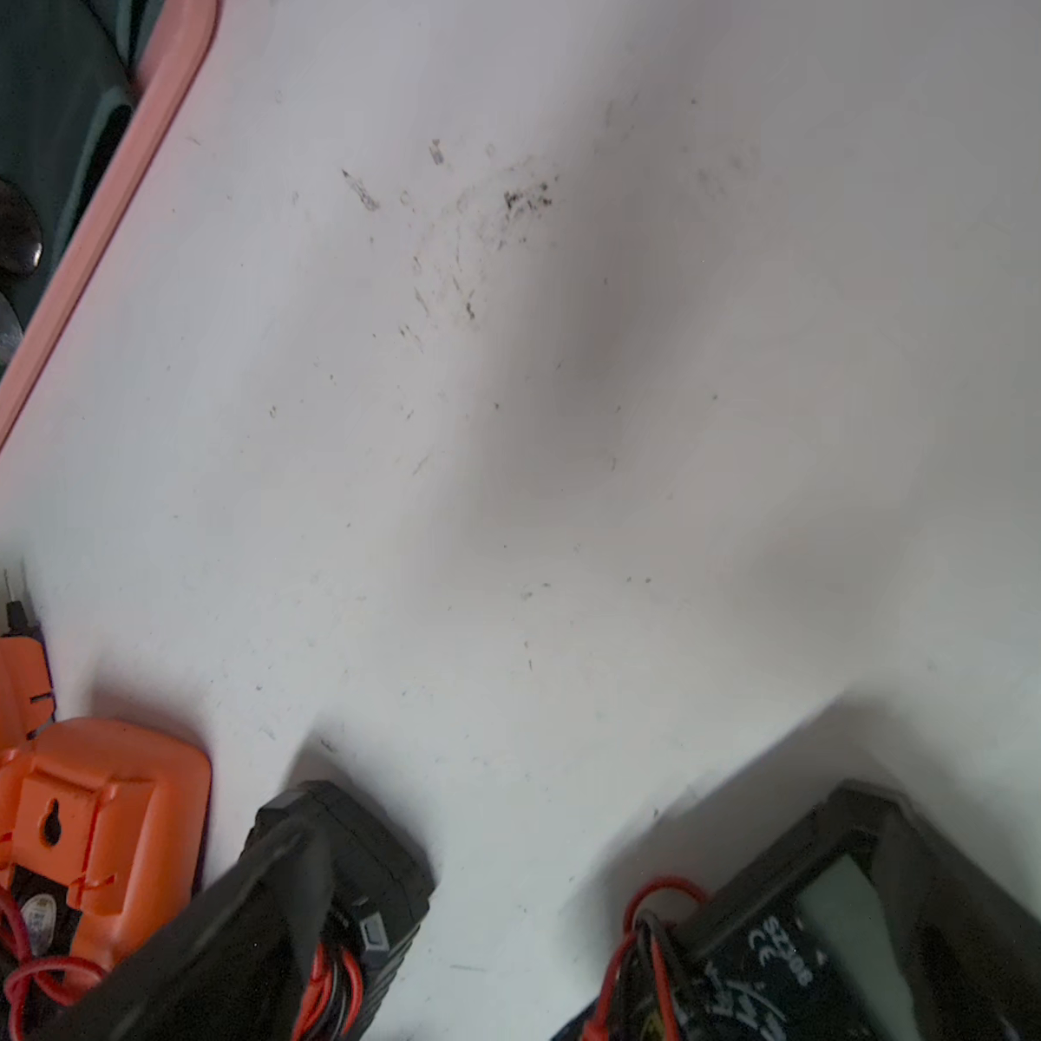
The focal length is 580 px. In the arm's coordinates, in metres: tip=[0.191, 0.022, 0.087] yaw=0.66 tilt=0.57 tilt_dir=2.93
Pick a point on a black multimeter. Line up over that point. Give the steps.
Black multimeter: at (798, 946)
Going straight down, the gripper lands at: (705, 691)
Error right in the picture ≈ 0.029 m
Error up in the picture ≈ -0.041 m
Picture right, in the arm's axes = (cos(yaw), sin(yaw)) = (cos(0.66), sin(0.66)) = (0.790, 0.613)
Picture up, in the arm's axes = (-sin(yaw), cos(yaw)) = (-0.613, 0.790)
Move = error right × picture right + error up × picture up = 0.029 × (0.790, 0.613) + (-0.041) × (-0.613, 0.790) = (0.048, -0.015) m
Target = tip + move = (0.191, 0.022) + (0.048, -0.015) = (0.239, 0.007) m
Length of the move = √(0.048² + (-0.015)²) = 0.050 m
Lined up to begin with (within 0.02 m)? 0.050 ≥ 0.02, so no
